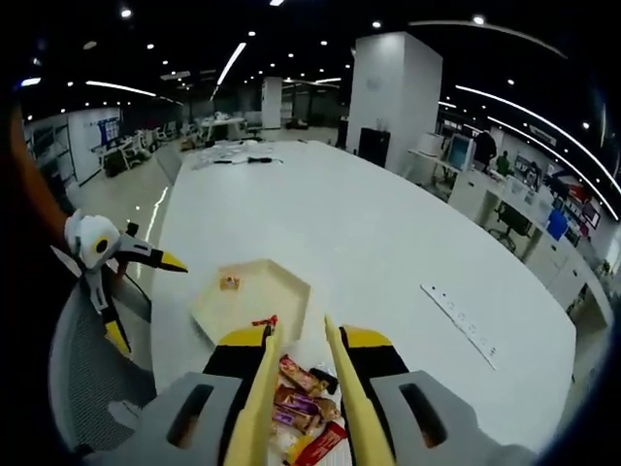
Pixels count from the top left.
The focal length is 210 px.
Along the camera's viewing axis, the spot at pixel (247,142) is 145.7 centimetres out.
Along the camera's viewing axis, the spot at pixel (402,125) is 226.3 centimetres out.
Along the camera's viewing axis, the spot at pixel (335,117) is 531.2 centimetres out.
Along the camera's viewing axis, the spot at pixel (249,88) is 475.1 centimetres out.
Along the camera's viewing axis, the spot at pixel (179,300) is 34.9 centimetres out.
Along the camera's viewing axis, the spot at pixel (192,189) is 78.1 centimetres out.
